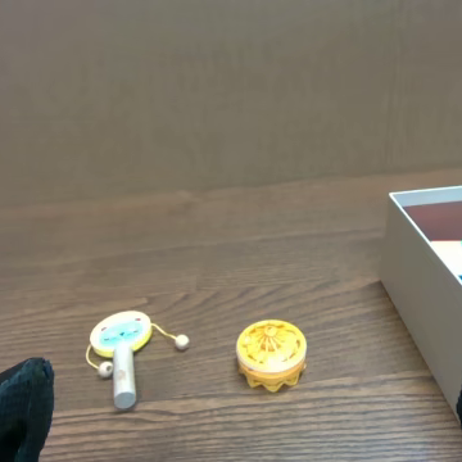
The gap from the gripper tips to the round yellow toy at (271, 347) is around 21.6 centimeters.
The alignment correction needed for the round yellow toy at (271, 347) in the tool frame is 1.0 centimeters right and 13.7 centimeters down.
